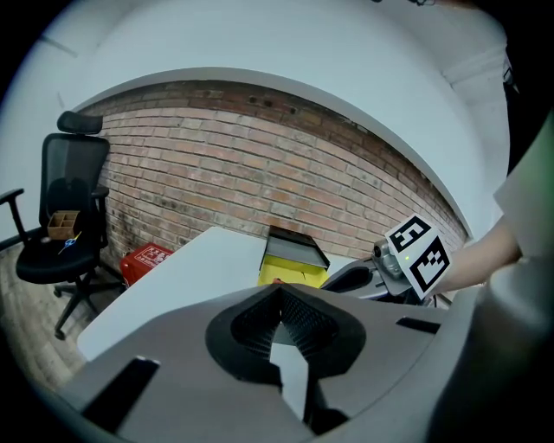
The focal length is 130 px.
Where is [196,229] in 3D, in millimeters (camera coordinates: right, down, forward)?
(-407, 43, 590)

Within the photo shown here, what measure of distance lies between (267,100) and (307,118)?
0.21m

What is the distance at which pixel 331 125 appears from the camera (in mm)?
529

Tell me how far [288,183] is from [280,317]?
54.6 centimetres

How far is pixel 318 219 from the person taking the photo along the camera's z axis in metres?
0.62

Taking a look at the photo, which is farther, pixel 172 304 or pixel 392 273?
pixel 172 304

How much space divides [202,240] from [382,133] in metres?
0.93

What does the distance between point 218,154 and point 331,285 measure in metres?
0.64

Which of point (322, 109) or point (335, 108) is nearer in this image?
point (335, 108)

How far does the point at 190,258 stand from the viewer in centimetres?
31.4

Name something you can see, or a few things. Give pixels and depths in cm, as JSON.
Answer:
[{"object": "box", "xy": [290, 270], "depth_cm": 40.0}]

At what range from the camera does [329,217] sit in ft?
2.06

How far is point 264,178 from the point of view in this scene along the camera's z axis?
566mm

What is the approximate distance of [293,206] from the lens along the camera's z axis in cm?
60.2

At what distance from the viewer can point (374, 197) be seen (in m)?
0.63

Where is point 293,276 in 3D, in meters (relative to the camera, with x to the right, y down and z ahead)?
(0.043, 0.167, 0.376)

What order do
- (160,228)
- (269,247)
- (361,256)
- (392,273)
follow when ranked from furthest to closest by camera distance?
(361,256), (160,228), (269,247), (392,273)

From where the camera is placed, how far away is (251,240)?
1.854 feet
